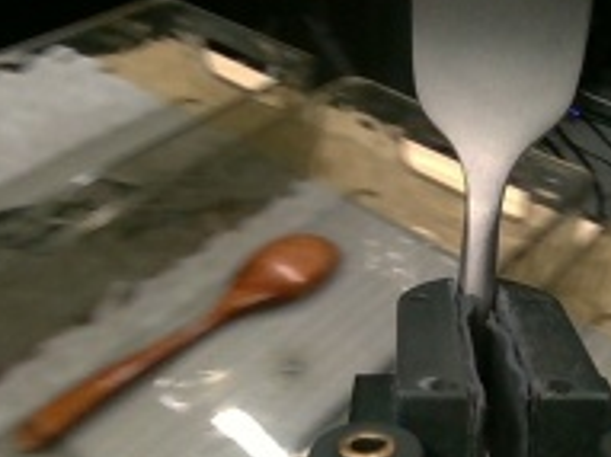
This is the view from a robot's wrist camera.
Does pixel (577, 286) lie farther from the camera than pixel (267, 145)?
No
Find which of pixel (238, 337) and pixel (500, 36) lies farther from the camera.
Pixel (238, 337)
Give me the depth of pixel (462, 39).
Approx. 81mm
